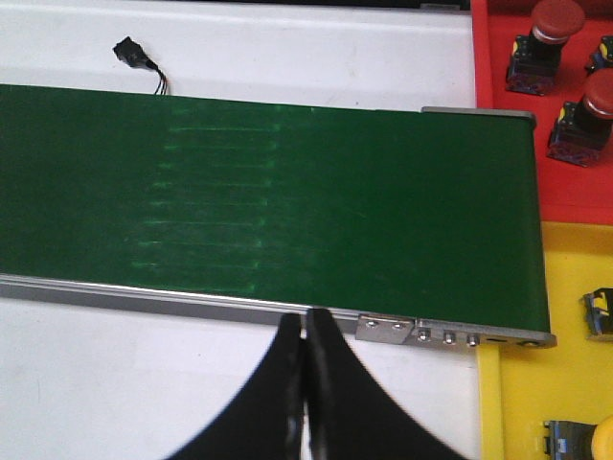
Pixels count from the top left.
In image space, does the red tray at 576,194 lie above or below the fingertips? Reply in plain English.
In the image, the red tray at 576,194 is above the fingertips.
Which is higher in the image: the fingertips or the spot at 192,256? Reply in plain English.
The spot at 192,256 is higher in the image.
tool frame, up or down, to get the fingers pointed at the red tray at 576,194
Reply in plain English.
The gripper should go down.
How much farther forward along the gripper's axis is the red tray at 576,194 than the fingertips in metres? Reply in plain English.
That'd be 0.266m.
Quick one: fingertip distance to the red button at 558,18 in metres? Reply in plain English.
I estimate 0.357m.
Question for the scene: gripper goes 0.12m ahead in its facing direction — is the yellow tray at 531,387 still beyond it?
yes
